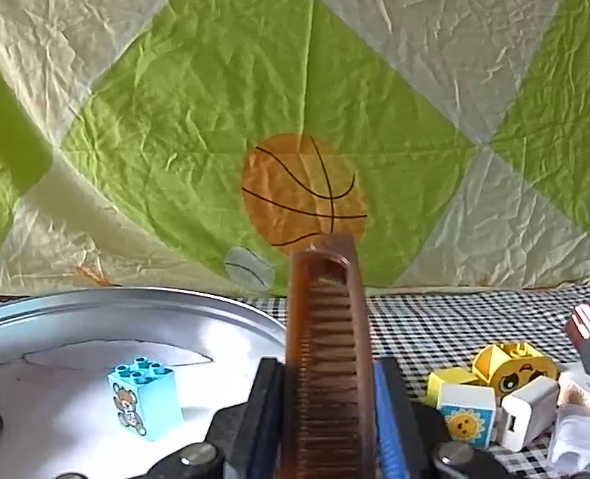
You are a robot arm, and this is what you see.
### Tell which is farther away: the surface at (x=6, y=470) or the surface at (x=492, y=143).
[A] the surface at (x=6, y=470)
[B] the surface at (x=492, y=143)
[B]

### Distance between the surface at (x=326, y=31) and the surface at (x=492, y=143) please
[A] 26.5 cm
[B] 12.1 cm
[C] 2.5 cm
[D] 5.5 cm
[A]

### I'd like the distance from the camera to the surface at (x=434, y=23).
[A] 76.4 cm
[B] 50.7 cm
[C] 33.6 cm
[B]

### Taking depth into account, what's the distance between the surface at (x=524, y=140) and the surface at (x=208, y=122)?
[A] 157.0 cm
[B] 42.5 cm
[C] 81.7 cm
[B]

